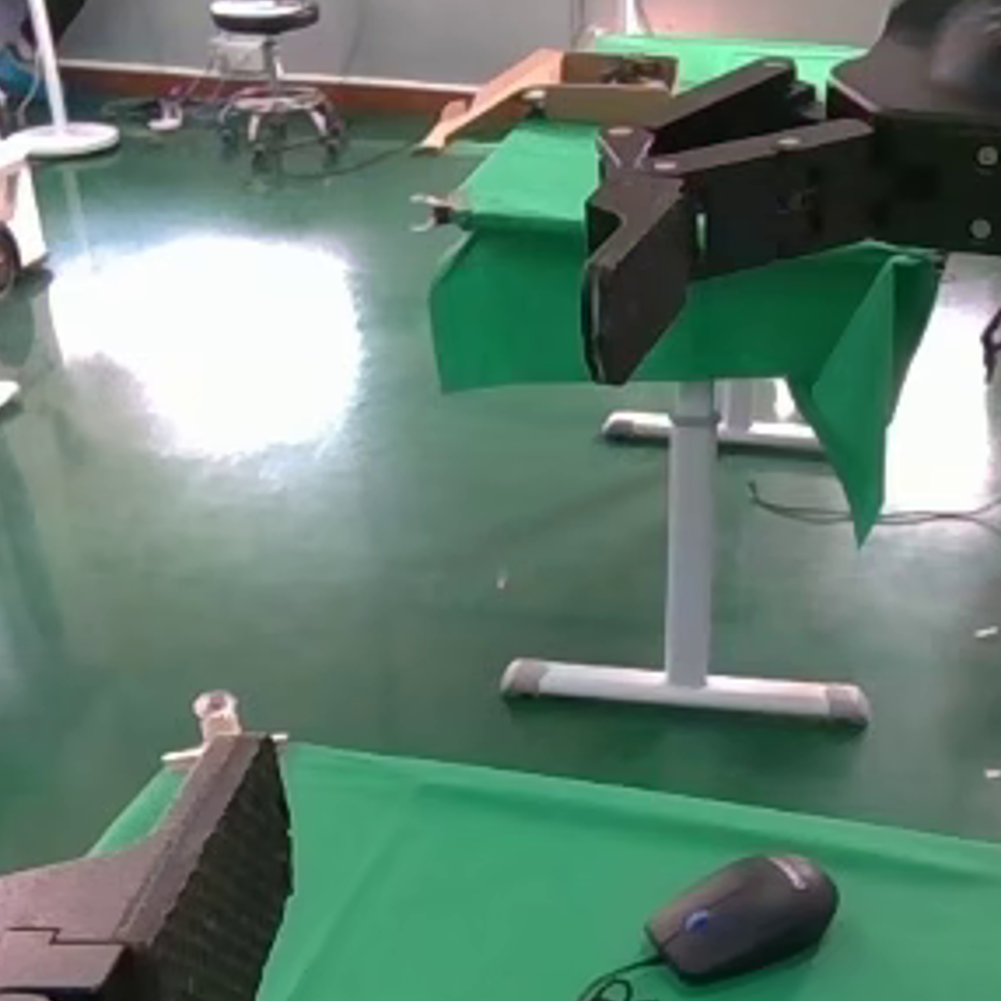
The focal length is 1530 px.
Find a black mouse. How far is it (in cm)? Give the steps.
Location: (747, 911)
Edges: (652, 953), (831, 881)
Size in pixels = √((831 − 652)² + (953 − 881)²) = 193 px
Physical size ≈ 10.5 cm
Depth = focal length × physical size ÷ size in pixels = 1530 × 10.5 ÷ 193 = 83.2 cm
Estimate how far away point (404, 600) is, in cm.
288.3
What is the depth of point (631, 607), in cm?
288.4
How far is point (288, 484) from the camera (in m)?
3.243
